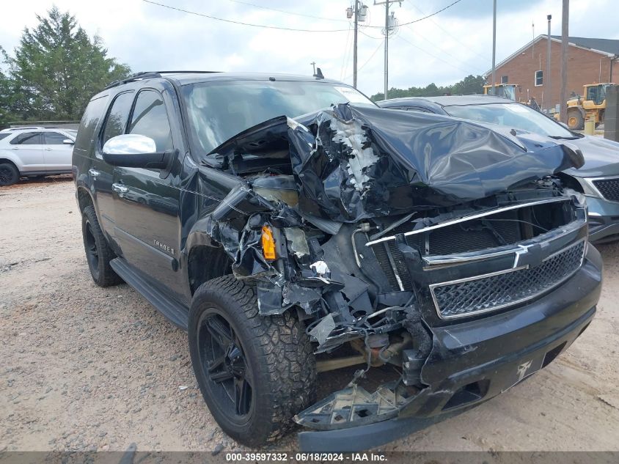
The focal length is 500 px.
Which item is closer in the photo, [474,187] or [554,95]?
[474,187]

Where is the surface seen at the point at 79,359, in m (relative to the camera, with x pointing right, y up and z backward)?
(-1.75, -0.97, -3.83)

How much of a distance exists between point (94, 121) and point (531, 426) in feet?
15.1

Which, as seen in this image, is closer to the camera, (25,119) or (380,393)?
(380,393)

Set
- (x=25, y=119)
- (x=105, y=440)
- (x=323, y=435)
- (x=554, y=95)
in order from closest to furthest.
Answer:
(x=323, y=435), (x=105, y=440), (x=25, y=119), (x=554, y=95)

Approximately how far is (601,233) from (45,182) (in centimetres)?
1811

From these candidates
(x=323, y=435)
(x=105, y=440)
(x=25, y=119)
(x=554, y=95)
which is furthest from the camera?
(x=554, y=95)

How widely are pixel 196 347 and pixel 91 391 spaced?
3.49ft

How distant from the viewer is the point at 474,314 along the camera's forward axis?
83.5 inches

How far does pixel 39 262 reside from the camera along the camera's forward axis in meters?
6.71

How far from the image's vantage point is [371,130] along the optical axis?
2439mm

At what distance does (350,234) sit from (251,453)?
4.15 feet

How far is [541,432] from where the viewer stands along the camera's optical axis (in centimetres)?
262

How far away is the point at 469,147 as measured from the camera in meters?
2.45

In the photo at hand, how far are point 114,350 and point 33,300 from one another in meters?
1.86

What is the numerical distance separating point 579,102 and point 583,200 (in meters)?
29.3

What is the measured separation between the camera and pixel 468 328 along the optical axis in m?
2.08

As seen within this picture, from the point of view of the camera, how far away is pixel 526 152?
2466 mm

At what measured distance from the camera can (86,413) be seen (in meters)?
3.10

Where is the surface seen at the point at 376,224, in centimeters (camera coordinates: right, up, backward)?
(31, 3, -233)

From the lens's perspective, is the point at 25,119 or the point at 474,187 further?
the point at 25,119

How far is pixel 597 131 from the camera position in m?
25.2

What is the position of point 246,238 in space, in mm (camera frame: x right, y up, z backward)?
(-292, -31, -2342)
